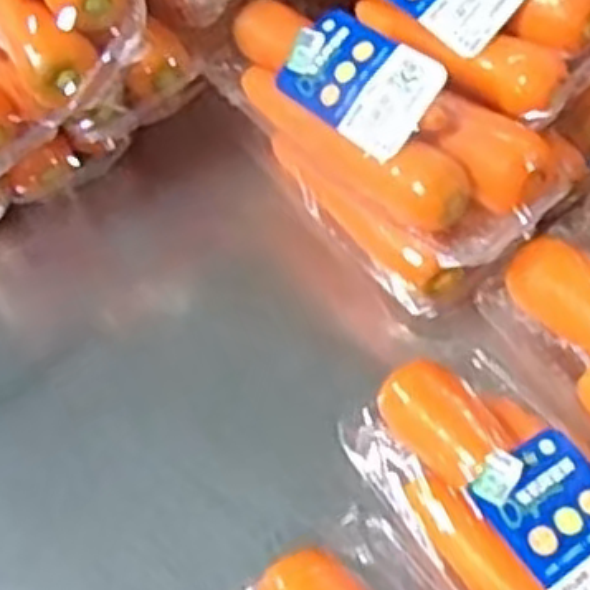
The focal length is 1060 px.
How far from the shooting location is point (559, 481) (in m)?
0.52

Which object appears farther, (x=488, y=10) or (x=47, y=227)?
(x=47, y=227)

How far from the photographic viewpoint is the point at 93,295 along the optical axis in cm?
70.6

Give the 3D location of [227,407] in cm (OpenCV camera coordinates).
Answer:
(-3.8, 6.3, 60.2)

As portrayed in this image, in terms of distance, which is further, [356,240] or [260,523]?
[356,240]

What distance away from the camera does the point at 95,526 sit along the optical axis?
580mm

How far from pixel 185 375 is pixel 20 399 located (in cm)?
9.9

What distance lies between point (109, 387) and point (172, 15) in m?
0.23

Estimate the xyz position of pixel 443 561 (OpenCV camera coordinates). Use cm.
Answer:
(7.3, 13.1, 53.8)

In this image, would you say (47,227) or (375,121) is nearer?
(375,121)

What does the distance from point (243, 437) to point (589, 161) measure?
26.2cm

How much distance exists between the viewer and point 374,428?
22.23 inches

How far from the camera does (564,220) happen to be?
0.64 meters

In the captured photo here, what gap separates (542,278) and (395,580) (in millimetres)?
185

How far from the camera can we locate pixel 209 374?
61.4 centimetres

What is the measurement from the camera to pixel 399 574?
1.797 feet

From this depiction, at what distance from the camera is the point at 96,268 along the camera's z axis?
2.306 ft

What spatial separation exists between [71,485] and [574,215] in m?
0.33

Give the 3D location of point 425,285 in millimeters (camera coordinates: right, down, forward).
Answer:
(75, -6, 611)

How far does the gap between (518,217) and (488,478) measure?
0.15 meters

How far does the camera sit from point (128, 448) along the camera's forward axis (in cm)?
60.1
